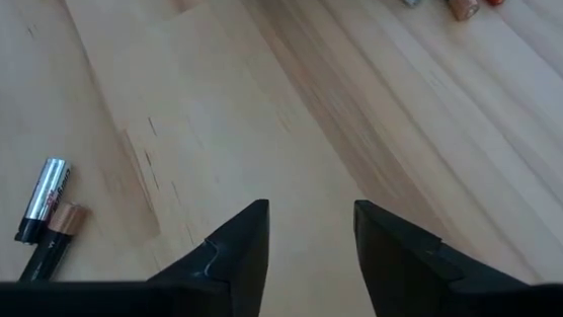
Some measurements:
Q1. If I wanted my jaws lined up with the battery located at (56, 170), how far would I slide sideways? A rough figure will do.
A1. 0.14 m to the left

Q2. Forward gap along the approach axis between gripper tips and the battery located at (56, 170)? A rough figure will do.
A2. 0.08 m

